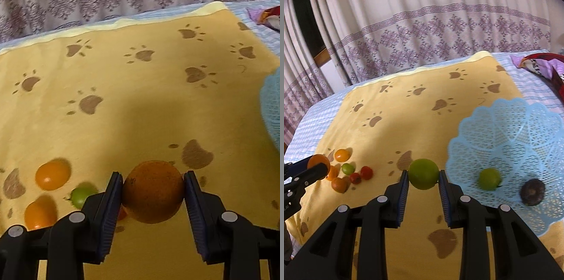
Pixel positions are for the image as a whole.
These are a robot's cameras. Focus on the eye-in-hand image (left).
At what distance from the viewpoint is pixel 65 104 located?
0.333 metres

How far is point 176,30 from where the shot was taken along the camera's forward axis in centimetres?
45.1

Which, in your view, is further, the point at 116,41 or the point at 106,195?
the point at 116,41

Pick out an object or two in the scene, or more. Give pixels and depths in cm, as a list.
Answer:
- yellow paw-print towel [142, 103]: 32.7 cm

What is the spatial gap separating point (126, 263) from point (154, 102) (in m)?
0.235

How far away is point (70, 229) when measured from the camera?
0.071 m

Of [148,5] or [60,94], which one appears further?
[148,5]

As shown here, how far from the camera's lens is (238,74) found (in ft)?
1.155

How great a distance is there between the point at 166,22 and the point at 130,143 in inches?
14.25

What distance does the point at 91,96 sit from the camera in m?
0.341

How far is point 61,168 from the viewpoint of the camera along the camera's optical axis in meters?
0.245

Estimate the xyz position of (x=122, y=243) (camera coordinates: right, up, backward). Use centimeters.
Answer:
(-2.0, -11.4, -21.1)

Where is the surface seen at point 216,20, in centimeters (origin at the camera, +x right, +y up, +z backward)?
(19.5, 30.8, -45.7)

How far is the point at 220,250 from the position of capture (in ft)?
0.204

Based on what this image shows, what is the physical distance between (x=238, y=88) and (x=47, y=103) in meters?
0.333

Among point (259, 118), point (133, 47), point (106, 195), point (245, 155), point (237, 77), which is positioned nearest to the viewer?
point (106, 195)

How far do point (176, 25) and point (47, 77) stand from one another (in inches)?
13.02

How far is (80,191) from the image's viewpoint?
0.229 meters
